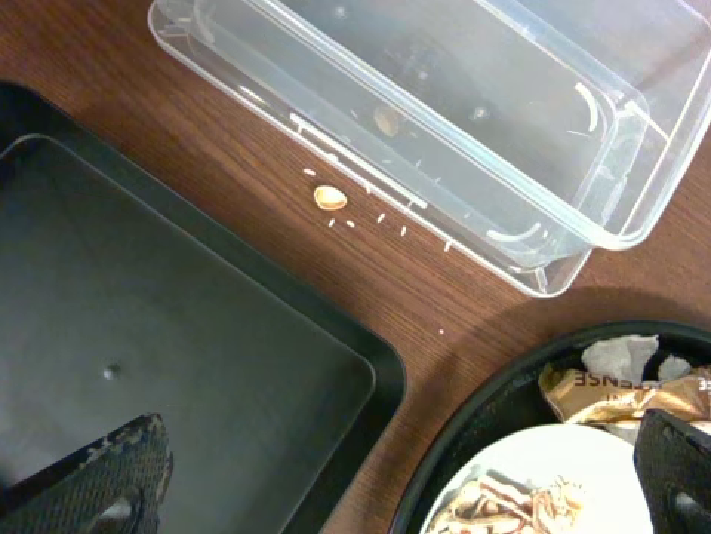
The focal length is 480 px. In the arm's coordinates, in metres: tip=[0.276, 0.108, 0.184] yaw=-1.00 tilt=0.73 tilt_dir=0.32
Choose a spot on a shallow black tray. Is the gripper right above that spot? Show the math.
Shallow black tray: at (505, 408)
Going straight down, the gripper lands at: (334, 405)
Error right in the picture ≈ 0.106 m
Error up in the picture ≈ -0.002 m
Picture right, in the arm's axes = (cos(yaw), sin(yaw)) = (cos(-1.00), sin(-1.00)) = (0.540, -0.841)
Picture up, in the arm's axes = (-sin(yaw), cos(yaw)) = (0.841, 0.540)
Move = error right * picture right + error up * picture up = 0.106 * (0.540, -0.841) + (-0.002) * (0.841, 0.540) = (0.056, -0.090) m
Goal = tip + move = (0.276, 0.108) + (0.056, -0.090) = (0.332, 0.018) m
Distance to move = sqrt(0.056^2 + (-0.090)^2) = 0.106 m
Lined up (within 0.02 m)? 0.106 >= 0.02, so no
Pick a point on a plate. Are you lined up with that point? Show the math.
Plate: at (575, 453)
Going straight down, the gripper lands at: (334, 405)
Error right in the picture ≈ 0.141 m
Error up in the picture ≈ -0.026 m
Picture right, in the arm's axes = (cos(yaw), sin(yaw)) = (cos(-1.00), sin(-1.00)) = (0.540, -0.841)
Picture up, in the arm's axes = (-sin(yaw), cos(yaw)) = (0.841, 0.540)
Move = error right * picture right + error up * picture up = 0.141 * (0.540, -0.841) + (-0.026) * (0.841, 0.540) = (0.054, -0.133) m
Goal = tip + move = (0.276, 0.108) + (0.054, -0.133) = (0.330, -0.025) m
Distance to move = sqrt(0.054^2 + (-0.133)^2) = 0.144 m
Lined up (within 0.02 m)? 0.144 >= 0.02, so no
